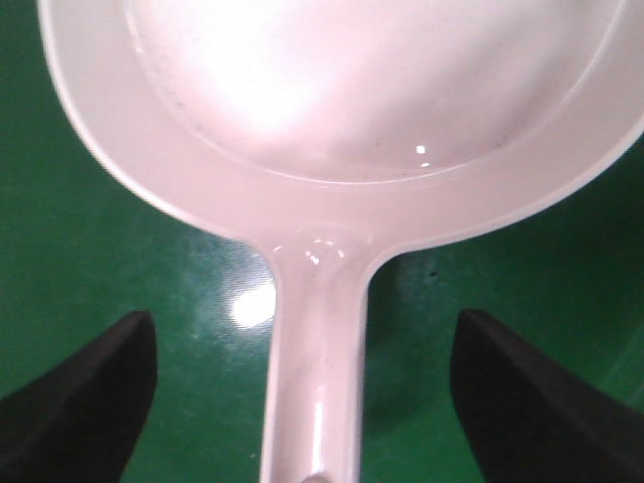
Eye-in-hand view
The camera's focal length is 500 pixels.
Under 1.9 cm from my fingertips to the handle? True or false?
=> false
